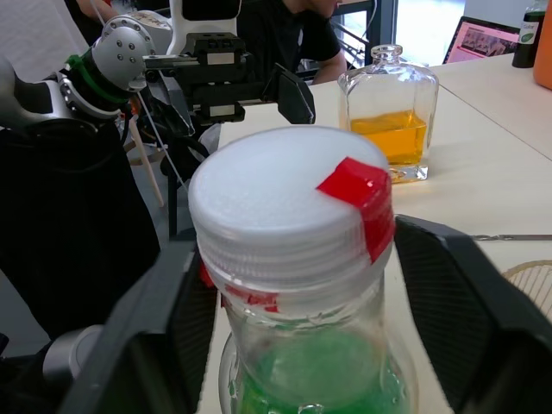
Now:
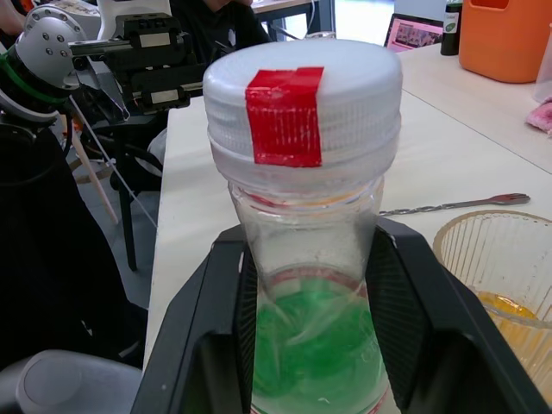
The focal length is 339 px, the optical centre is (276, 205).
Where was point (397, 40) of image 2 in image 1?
[463, 45]
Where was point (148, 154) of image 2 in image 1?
[199, 145]
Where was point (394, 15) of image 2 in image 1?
[463, 19]
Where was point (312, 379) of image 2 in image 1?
out of view
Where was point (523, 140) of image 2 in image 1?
out of view
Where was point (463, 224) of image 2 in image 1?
[526, 271]
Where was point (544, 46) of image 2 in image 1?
out of view
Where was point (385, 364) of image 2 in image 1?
on the gripper
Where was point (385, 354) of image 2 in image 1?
on the gripper
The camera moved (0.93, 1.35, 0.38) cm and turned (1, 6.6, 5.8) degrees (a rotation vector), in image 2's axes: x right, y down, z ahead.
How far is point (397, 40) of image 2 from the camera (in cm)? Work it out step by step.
Match in image 1: (463, 45)
Lens distortion: small
Without the rotation = (463, 45) rotated by (-1, -6.6, -5.8) degrees = (398, 45)
Disparity in y = 45 - 40 = 5 px, too small to triangulate
Depth: about 101.2 cm
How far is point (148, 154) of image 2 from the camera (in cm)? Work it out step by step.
Match in image 1: (199, 145)
Lens distortion: small
Without the rotation = (199, 145) rotated by (-1, -6.6, -5.8) degrees = (151, 159)
Disparity in y = 159 - 154 = 5 px, too small to triangulate
Depth: about 107.9 cm
